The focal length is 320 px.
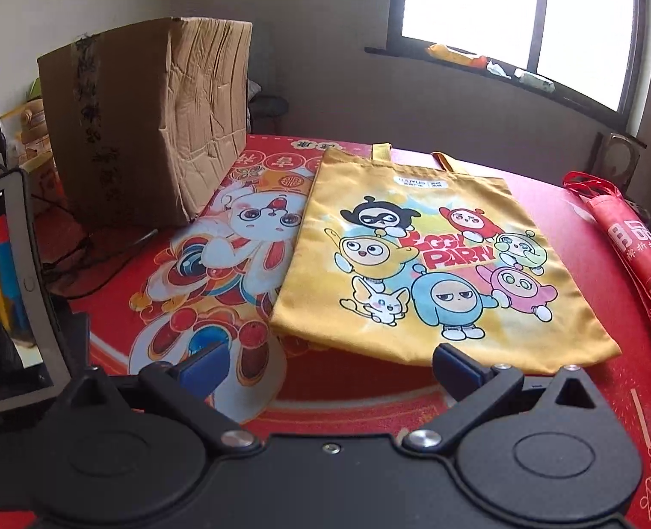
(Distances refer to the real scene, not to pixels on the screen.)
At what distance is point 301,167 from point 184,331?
356 millimetres

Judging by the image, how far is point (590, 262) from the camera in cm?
36.8

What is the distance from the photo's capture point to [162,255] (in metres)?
0.324

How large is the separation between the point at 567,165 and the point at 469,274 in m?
1.485

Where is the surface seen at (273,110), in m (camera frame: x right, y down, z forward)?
(-0.203, -0.602, 1.138)

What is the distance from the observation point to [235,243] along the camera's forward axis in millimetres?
348

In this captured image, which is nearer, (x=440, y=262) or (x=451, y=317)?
(x=451, y=317)

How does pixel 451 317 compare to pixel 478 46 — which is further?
pixel 478 46

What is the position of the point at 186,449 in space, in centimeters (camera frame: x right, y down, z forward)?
(-2.8, 3.7, 5.2)

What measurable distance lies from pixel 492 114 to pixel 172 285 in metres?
1.437

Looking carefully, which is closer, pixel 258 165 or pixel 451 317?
pixel 451 317

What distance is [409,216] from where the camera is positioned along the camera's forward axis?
16.24 inches

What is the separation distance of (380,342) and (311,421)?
77mm

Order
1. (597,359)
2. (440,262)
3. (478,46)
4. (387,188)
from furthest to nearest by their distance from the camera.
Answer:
(478,46)
(387,188)
(440,262)
(597,359)

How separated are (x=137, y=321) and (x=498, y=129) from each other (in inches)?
59.39

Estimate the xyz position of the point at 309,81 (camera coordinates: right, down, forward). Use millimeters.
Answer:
(-72, -777, 1202)

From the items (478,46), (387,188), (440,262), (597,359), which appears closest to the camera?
(597,359)

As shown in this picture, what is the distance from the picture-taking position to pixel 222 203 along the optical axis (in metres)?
0.416

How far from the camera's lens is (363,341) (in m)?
0.225

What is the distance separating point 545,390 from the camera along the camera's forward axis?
0.071 meters

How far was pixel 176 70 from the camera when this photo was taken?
262 millimetres

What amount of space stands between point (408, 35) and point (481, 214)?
1.180 m

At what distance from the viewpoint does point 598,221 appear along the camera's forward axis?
441 mm
